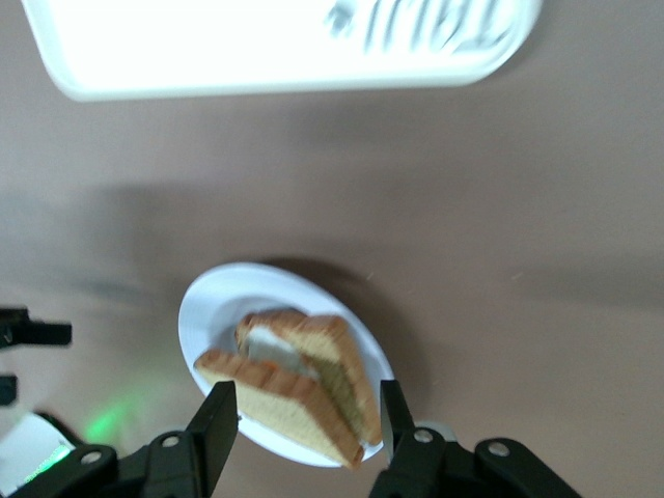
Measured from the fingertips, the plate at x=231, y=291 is 18.1cm away.
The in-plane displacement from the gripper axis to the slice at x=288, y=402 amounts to 1.9cm left and 5.6cm down.
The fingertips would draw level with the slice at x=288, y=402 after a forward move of 10.4cm.
